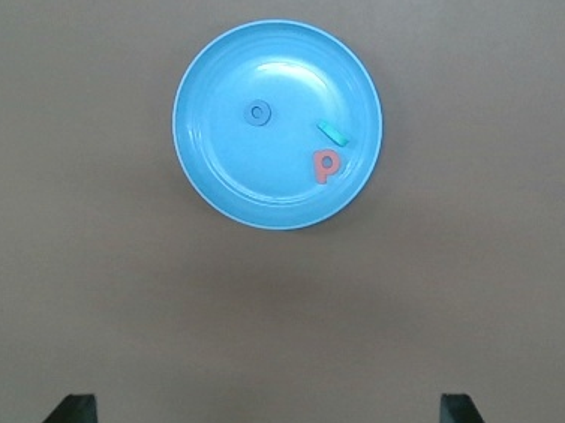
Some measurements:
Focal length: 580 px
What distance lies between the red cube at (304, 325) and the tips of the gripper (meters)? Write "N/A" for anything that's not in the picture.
N/A

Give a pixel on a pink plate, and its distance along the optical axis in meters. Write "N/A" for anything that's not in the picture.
N/A

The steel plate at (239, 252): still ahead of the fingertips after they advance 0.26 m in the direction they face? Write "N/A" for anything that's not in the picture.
N/A

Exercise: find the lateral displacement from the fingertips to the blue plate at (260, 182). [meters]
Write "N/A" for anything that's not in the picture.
0.037 m left

